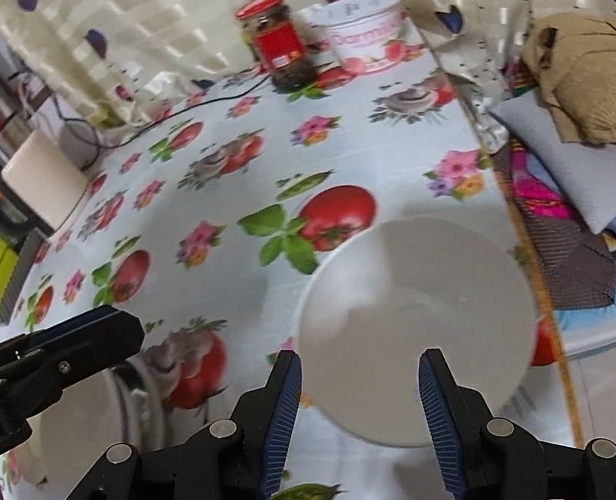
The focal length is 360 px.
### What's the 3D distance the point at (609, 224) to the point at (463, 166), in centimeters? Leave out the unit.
32.9

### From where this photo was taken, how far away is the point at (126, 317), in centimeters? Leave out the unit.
13.1

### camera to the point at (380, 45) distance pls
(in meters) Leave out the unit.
0.373

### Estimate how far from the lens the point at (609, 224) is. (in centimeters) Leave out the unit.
37.8

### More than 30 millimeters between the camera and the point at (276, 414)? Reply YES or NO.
YES.

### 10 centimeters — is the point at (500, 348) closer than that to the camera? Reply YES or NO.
NO.

